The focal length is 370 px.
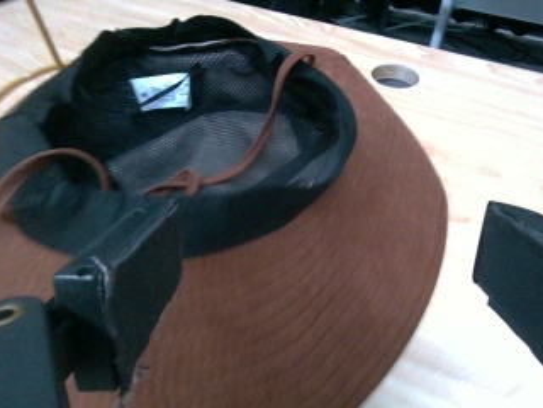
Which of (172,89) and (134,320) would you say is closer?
(134,320)

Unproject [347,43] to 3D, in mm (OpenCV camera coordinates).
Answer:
(90, -190, 432)

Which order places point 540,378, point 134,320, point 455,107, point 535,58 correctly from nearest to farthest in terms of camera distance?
point 134,320
point 540,378
point 455,107
point 535,58

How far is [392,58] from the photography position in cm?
40.3

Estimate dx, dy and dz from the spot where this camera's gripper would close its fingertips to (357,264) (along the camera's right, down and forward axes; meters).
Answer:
(0.035, 0.029, 0.101)

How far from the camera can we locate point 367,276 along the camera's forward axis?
20.9 cm

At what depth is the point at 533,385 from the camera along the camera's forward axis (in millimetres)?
177

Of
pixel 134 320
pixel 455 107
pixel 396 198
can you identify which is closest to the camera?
pixel 134 320

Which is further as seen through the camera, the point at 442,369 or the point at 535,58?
the point at 535,58

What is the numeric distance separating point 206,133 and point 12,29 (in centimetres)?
38.0

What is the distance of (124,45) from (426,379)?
0.295 meters

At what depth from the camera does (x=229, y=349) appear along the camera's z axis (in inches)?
7.40

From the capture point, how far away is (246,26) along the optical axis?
1.540 feet

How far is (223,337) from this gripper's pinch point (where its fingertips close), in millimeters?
108

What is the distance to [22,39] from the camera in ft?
1.516

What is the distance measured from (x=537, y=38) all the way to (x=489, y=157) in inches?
75.43

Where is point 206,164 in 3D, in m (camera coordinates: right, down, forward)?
(-0.047, -0.029, 0.273)

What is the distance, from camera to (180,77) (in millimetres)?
286

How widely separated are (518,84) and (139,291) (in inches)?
16.65

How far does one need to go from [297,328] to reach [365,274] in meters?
0.050

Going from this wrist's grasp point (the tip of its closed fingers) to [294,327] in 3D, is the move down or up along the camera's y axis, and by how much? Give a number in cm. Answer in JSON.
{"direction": "down", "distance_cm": 5.8}

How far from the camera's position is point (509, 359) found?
186 millimetres

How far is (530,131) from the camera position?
0.309m

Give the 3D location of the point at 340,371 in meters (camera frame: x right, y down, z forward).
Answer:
(0.035, 0.085, 0.185)

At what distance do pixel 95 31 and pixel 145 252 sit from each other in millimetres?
497

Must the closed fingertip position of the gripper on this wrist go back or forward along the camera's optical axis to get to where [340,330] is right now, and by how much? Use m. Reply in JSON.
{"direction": "forward", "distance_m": 0.083}

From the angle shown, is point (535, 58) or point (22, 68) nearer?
point (22, 68)
